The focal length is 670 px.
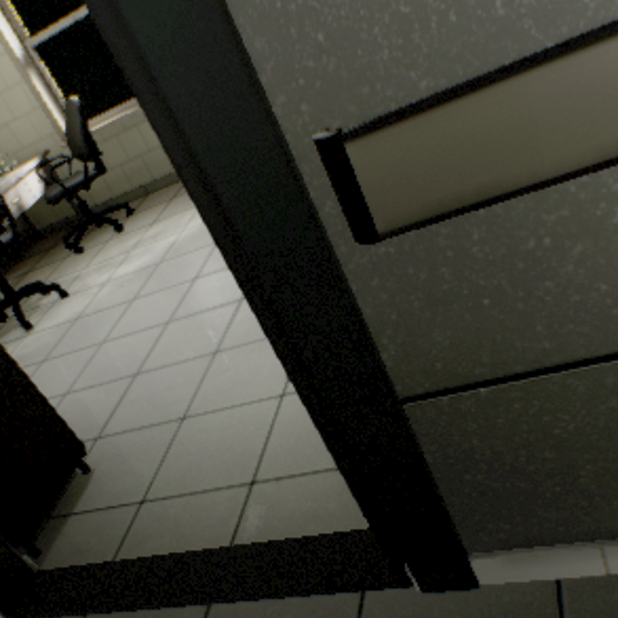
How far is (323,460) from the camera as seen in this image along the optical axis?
229 centimetres

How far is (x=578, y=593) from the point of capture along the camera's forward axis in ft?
4.89

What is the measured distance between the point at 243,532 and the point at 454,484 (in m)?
0.92

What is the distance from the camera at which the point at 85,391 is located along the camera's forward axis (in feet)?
11.9

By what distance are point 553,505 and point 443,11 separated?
100cm

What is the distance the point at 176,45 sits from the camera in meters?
1.07

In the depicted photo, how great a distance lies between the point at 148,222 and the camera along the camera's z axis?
6.07 m

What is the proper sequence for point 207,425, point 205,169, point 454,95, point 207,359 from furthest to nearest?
point 207,359, point 207,425, point 205,169, point 454,95

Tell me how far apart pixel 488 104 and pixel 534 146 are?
9 centimetres

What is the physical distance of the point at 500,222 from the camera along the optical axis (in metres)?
1.15

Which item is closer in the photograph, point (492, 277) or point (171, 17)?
point (171, 17)

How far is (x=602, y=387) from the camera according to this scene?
127 centimetres

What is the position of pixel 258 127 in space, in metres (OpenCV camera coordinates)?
(-0.08, -0.27, 1.11)

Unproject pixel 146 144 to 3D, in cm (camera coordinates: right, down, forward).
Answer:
(-155, -148, 672)

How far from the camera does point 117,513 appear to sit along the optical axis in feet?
8.29

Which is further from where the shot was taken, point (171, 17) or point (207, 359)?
point (207, 359)

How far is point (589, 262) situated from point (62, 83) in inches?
256

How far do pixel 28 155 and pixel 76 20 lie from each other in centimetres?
141

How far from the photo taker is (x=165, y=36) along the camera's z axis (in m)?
1.07

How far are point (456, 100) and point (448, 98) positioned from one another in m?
0.01

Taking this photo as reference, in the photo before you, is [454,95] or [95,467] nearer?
[454,95]

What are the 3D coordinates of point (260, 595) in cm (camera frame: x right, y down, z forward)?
(-14, 84, 184)

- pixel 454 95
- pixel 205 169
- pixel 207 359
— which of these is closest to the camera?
pixel 454 95
